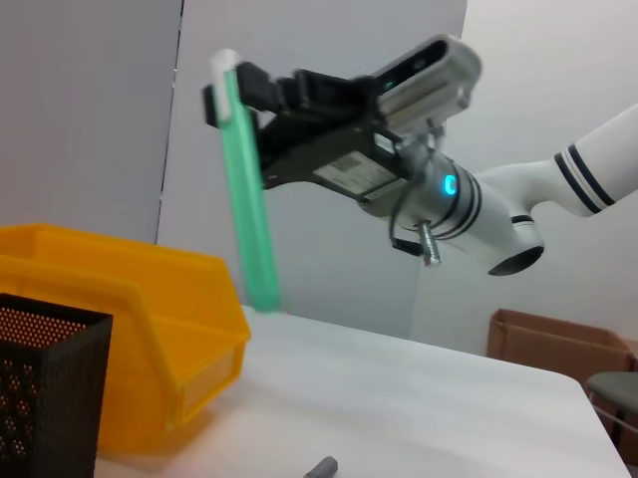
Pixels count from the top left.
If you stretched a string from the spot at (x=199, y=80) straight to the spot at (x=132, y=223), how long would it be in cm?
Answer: 23.0 cm.
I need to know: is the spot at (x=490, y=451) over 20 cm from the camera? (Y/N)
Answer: Y.
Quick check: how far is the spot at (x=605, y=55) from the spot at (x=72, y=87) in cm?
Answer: 239.7 cm.
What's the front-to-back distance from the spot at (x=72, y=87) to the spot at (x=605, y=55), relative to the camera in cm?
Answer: 181.6 cm.
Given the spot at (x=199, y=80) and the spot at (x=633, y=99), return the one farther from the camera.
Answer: The spot at (x=633, y=99).
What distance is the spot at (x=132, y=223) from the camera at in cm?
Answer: 83.3 cm.
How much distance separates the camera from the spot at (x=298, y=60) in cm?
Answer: 88.0 cm.
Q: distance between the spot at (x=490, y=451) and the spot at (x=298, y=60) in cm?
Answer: 59.9 cm.
